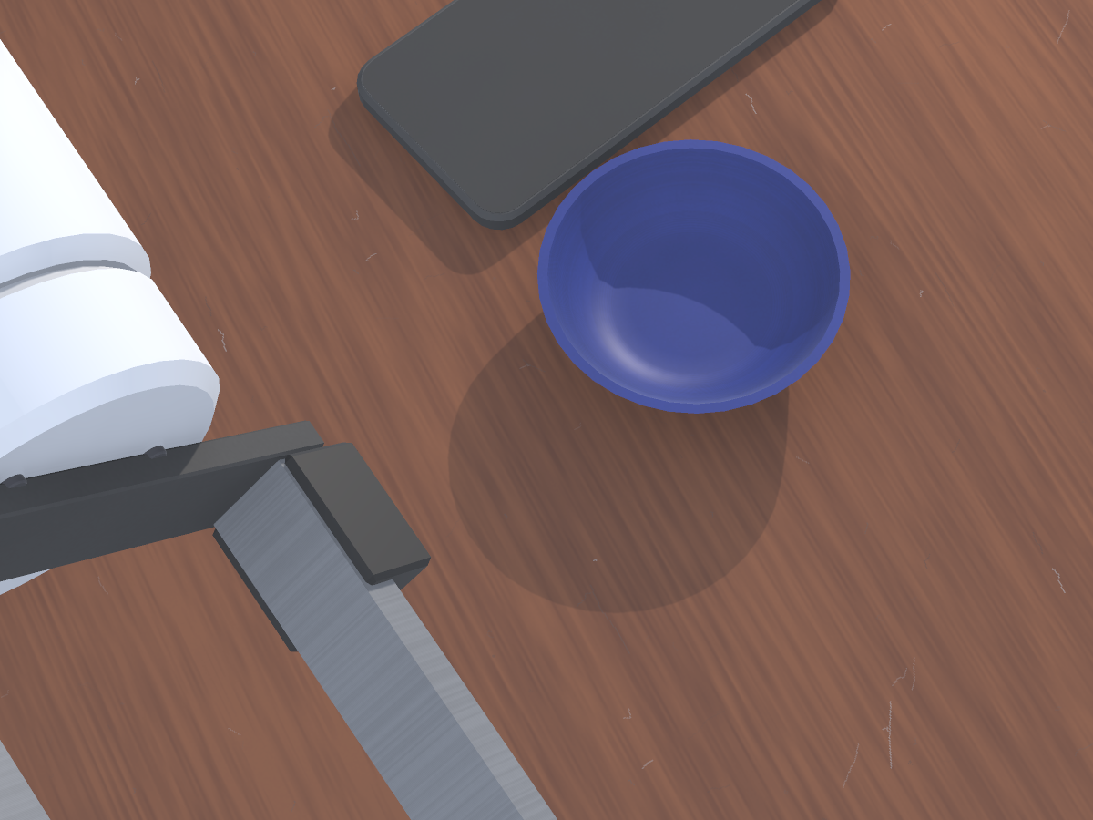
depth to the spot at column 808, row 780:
68cm
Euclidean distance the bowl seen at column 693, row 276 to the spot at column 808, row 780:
16cm
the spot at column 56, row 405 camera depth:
37cm
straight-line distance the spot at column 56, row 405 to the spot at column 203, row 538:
34cm
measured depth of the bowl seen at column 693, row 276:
74cm
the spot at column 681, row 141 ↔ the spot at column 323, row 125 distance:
11cm
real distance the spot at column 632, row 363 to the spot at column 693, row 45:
11cm
